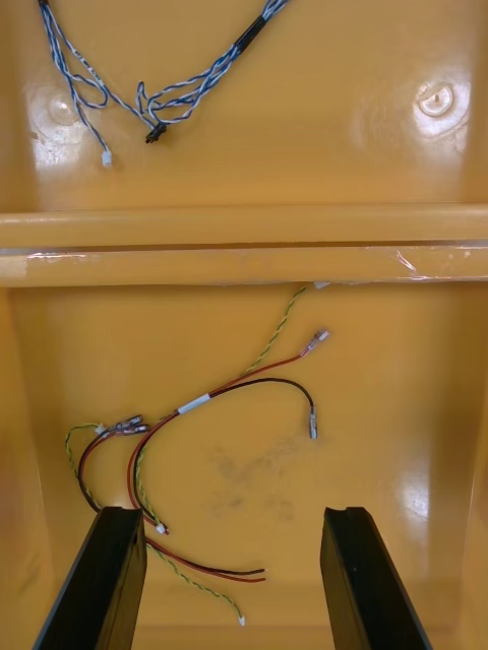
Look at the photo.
In camera coordinates, the surface at (339,412) has a depth of 10 inches.
The camera's distance to the surface at (230,26) comes out to 8 inches.
In camera coordinates, the surface at (373,223) has a depth of 7 inches.
Along the camera's viewing axis, the surface at (407,366) is 10 inches out.
Of the pair the surface at (69,241) and the surface at (380,449), the one farther out is the surface at (380,449).
Measured from the camera, the surface at (436,416) is 10 inches away.
